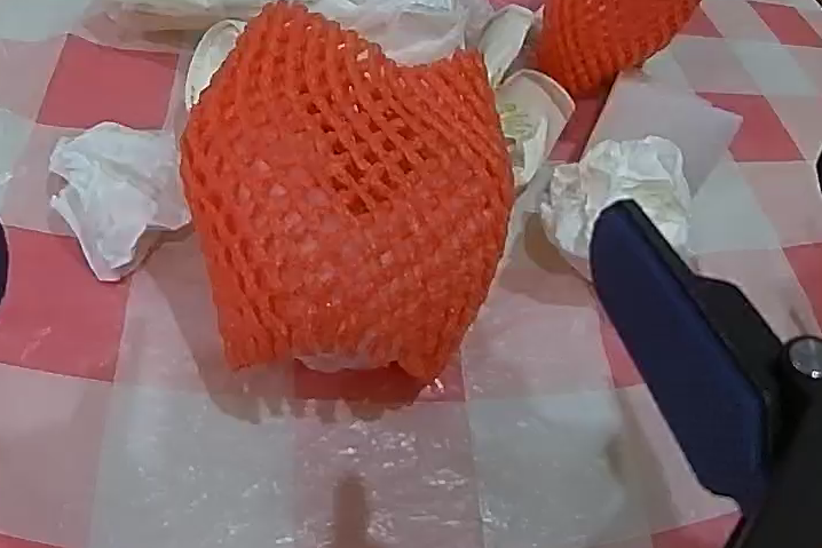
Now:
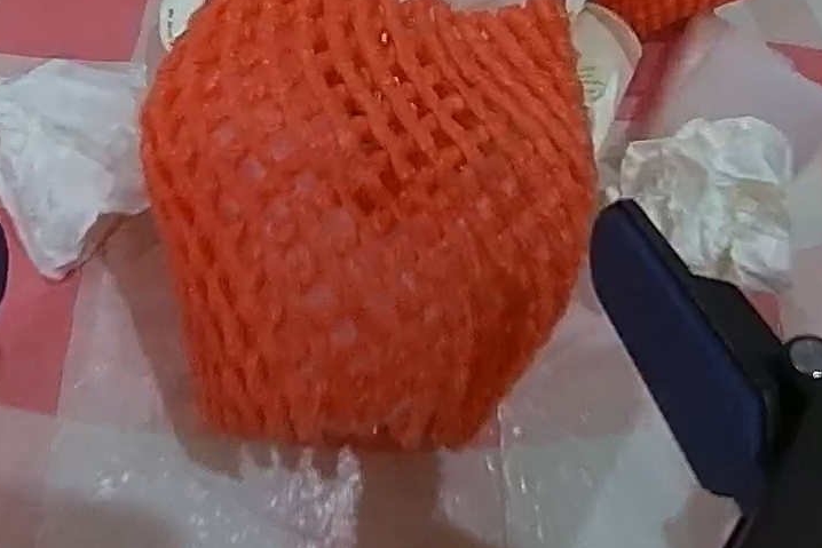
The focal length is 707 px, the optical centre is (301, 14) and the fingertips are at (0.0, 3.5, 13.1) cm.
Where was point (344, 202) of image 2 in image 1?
[323, 186]
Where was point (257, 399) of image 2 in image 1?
[269, 326]
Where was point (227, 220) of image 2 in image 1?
[243, 202]
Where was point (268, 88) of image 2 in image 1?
[268, 116]
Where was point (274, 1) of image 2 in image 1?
[269, 63]
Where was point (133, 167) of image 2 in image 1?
[173, 191]
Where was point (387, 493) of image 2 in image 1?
[374, 431]
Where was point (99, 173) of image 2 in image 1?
[146, 201]
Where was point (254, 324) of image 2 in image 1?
[266, 274]
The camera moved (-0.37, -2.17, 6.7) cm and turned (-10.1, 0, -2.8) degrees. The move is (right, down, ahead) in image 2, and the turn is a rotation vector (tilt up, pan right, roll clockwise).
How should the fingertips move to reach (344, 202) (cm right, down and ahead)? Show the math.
Match in image 1: (323, 186)
Lens distortion: small
Corrected for the turn = (323, 186) rotated by (10.1, 0, 2.8) degrees = (317, 59)
Shift in y = 59 - 202 = -143 px
Pixels from centre = 59 - 14 = 45 px
Depth = (focal length * move down - pixels from centre * move ahead) / shift = (707 * (-2.17) - 45 * 6.7) / (-143) = (-1534.19 - 301.5) / (-143) = -1835.69 / (-143) = 12.8 cm
Right of the camera = (x - centre x) * depth / focal length = (344 - 301) * 12.8 / 707 = 0.8 cm
Down from the camera = (y - centre y) * depth / focal length = (202 - 14) * 12.8 / 707 = 3.4 cm
From the fingertips = (right, down, depth) - fingertips = (0.8, 3.4, 12.8) - (0.0, 3.5, 13.1) = (0.8, -0.1, -0.3) cm
If I closed now, would that point be between the fingertips? yes
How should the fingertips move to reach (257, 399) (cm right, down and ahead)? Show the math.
Match in image 1: (269, 326)
Lens distortion: noticeable, but triangulation still works here
Corrected for the turn = (269, 326) rotated by (10.1, 0, 2.8) degrees = (259, 185)
Shift in y = 185 - 399 = -214 px
Pixels from centre = 185 - 14 = 171 px
Depth = (focal length * move down - pixels from centre * move ahead) / shift = (707 * (-2.17) - 171 * 6.7) / (-214) = (-1534.19 - 1145.7) / (-214) = -2679.89 / (-214) = 12.5 cm
Right of the camera: about -0.9 cm
Down from the camera: about 7.6 cm
From the fingertips = (right, down, depth) - fingertips = (-0.9, 7.6, 12.5) - (0.0, 3.5, 13.1) = (-0.9, 4.1, -0.6) cm
If I closed now, would that point be between the fingertips? no
